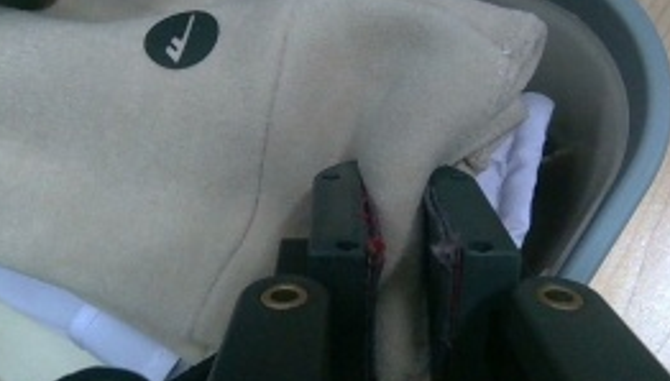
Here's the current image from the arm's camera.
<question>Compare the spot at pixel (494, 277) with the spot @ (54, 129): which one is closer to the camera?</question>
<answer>Looks like the spot at pixel (494, 277).</answer>
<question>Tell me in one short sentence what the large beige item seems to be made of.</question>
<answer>It seems to be made of soft fabric.</answer>
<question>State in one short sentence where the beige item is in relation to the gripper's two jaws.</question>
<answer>Part of the beige item is between the gripper's two jaws.</answer>
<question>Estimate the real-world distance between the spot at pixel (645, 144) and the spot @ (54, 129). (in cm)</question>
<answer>Close to 11.5 centimeters.</answer>
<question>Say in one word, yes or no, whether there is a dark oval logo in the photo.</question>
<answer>Yes</answer>
